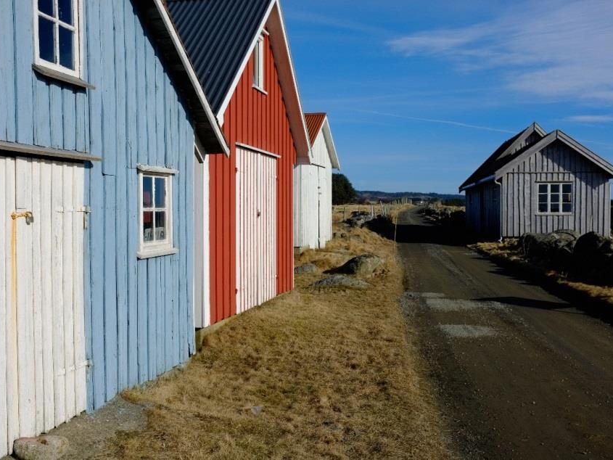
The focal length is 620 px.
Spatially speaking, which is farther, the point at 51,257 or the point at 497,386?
the point at 497,386

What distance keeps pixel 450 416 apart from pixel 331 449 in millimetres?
1673

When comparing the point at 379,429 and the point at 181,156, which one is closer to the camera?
the point at 379,429

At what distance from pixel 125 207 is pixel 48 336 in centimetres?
192

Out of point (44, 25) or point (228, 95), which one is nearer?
point (44, 25)

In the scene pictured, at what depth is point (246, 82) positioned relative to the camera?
1184cm

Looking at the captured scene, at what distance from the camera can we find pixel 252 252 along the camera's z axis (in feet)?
40.3

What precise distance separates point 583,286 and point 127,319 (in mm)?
11791

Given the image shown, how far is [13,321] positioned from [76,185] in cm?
153

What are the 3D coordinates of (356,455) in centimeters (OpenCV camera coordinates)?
(45, 205, 564)

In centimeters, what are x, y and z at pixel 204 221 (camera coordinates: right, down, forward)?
(-162, -13, 987)

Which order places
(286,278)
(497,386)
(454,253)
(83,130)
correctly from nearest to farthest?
(83,130)
(497,386)
(286,278)
(454,253)

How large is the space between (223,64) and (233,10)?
1.89 meters

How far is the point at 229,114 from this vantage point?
10978 mm

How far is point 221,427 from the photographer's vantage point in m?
6.13

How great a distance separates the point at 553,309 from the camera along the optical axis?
12.9 meters

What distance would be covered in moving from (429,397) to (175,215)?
399 cm

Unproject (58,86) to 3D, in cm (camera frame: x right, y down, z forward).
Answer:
(-232, -134, 577)

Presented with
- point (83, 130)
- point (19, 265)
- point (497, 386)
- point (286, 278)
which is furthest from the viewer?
point (286, 278)

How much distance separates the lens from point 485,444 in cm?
595

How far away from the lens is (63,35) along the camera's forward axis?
6107 millimetres

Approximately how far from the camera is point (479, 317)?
12.1 m

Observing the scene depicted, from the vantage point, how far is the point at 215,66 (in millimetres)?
10654
